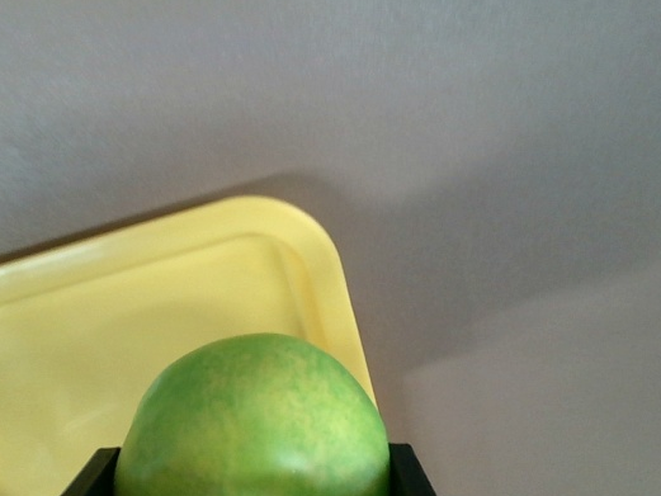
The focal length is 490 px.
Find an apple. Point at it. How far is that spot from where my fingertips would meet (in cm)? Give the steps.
Where the fingertips would meet: pixel (254, 458), depth ~ 16.4 cm
Apple: pixel (253, 462), depth ~ 11.9 cm
Forward = object depth - fingertip depth = 11.9 - 16.4 = -4.5 cm
Right of the fingertips ~ 0.3 cm
Down from the fingertips ~ -1.6 cm
Distance = sqrt(forward**2 + right**2 + down**2) = sqrt((-4.5)**2 + 0.3**2 + (-1.6)**2) = 4.8 cm
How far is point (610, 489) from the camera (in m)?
0.29
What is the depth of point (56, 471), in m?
0.27
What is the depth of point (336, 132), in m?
0.21
